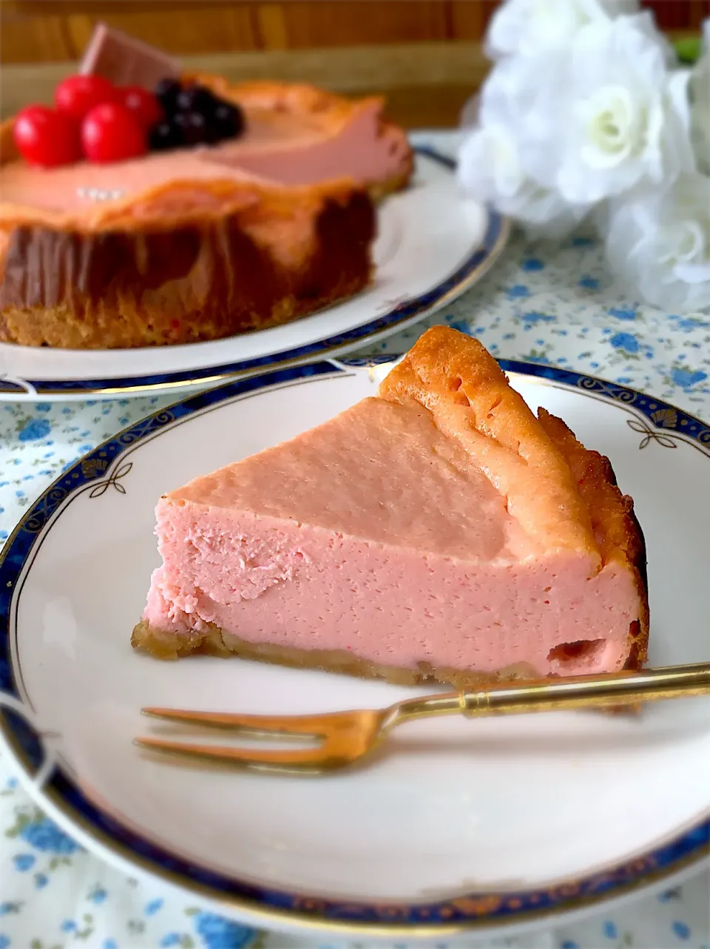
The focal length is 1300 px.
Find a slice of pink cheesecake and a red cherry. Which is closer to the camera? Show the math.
Slice of pink cheesecake: at (409, 540), depth ~ 25.3 cm
Red cherry: at (46, 137), depth ~ 38.7 cm
Depths: 25.3 < 38.7
Closer: slice of pink cheesecake
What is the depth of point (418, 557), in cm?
25.2
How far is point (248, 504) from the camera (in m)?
0.26
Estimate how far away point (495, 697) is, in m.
0.23
